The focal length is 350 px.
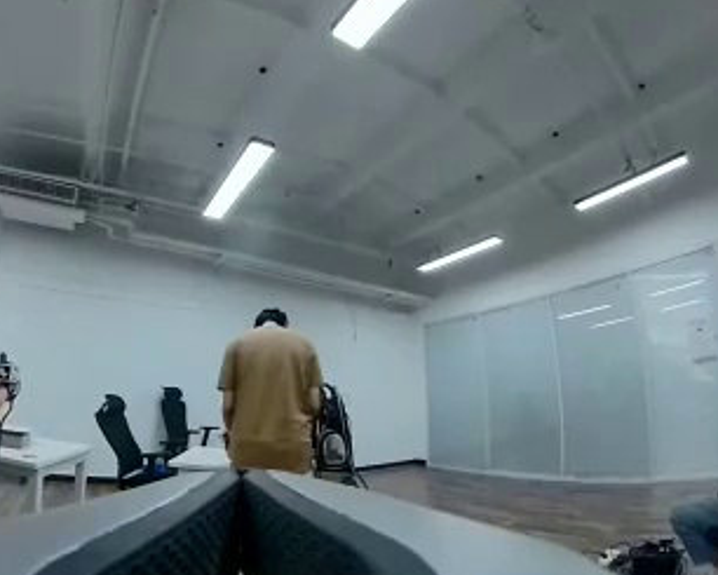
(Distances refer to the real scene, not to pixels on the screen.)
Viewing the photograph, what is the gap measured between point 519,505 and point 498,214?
80.34 inches

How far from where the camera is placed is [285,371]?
102.4 cm

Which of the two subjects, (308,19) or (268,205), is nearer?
(308,19)

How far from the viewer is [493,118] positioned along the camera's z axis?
1.88 metres

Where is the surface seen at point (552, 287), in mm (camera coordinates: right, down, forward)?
(1497, -9, 2745)

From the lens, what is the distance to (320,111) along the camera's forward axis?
1738 mm

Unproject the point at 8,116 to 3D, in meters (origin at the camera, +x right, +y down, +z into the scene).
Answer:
(-1.824, -1.007, 1.224)

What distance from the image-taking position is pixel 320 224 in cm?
284.3

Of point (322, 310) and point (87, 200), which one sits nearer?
point (87, 200)

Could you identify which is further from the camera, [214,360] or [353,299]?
[353,299]

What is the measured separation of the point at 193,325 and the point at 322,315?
111.3 cm

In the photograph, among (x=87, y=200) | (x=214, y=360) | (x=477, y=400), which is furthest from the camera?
(x=477, y=400)

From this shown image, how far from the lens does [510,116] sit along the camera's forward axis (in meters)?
1.86

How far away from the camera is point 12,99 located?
1.15 m

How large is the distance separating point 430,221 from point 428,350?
3.999 feet

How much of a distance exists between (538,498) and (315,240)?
236.9cm

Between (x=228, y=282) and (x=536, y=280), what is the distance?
2428 mm

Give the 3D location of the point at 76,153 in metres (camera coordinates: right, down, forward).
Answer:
(-1.656, -0.864, 1.639)

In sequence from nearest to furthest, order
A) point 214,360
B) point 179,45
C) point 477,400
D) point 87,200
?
point 179,45 < point 87,200 < point 214,360 < point 477,400

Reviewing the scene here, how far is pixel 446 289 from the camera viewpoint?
342.6 centimetres

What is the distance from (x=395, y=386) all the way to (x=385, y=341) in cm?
41.7

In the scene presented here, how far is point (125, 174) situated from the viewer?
1.93 metres

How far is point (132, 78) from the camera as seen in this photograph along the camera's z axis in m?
1.30
